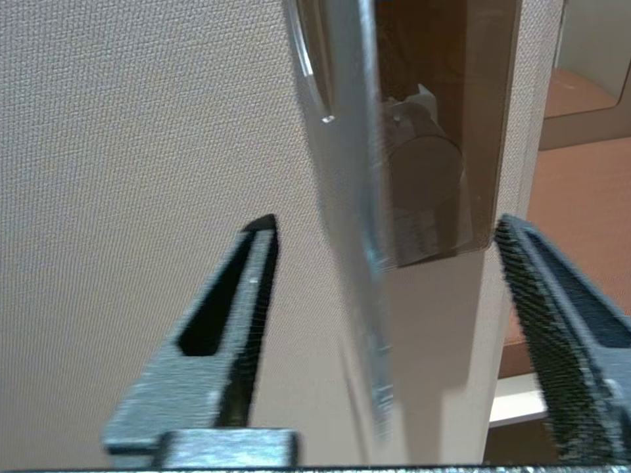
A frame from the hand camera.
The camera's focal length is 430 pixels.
Please determine how far apart point (290, 371) and point (442, 445) are. Use inches.
7.6 inches
camera to point (507, 382) distance pls
Use inches.
22.8 inches
Between point (402, 125) and point (121, 316), how far is it, in inches?
6.9 inches
